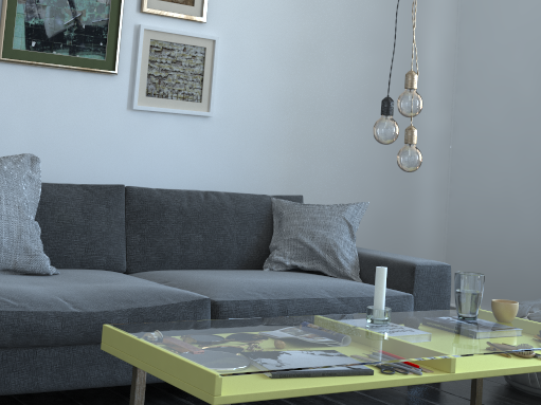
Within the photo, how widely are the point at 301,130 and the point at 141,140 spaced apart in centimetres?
93

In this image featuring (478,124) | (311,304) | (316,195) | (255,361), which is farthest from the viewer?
(255,361)

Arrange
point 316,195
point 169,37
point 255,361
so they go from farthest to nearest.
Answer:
point 255,361
point 316,195
point 169,37

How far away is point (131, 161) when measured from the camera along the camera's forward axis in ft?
14.6

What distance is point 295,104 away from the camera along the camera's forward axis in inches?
195

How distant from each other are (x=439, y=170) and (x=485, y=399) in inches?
81.3

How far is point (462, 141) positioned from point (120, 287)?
2.78 meters

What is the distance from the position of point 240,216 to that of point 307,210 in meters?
0.31

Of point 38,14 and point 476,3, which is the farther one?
point 476,3

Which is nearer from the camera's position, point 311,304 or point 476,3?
point 311,304

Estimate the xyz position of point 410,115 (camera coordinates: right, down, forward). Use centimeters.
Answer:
(39, -24, 260)

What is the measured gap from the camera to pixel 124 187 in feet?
13.3

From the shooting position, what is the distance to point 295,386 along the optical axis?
2.19m

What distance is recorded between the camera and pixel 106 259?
395 centimetres

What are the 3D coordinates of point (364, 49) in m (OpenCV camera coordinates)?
(0.53, -0.86, 5.17)

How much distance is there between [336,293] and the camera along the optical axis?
3738 mm

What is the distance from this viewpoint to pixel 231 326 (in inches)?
392

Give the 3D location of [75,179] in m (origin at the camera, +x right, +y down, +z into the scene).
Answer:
(-0.89, -0.11, 4.32)

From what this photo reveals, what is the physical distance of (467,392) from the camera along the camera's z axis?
3.81m

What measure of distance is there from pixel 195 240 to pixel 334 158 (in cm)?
123

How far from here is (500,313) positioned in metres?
3.02

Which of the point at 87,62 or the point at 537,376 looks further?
the point at 87,62

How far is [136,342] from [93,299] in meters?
0.89
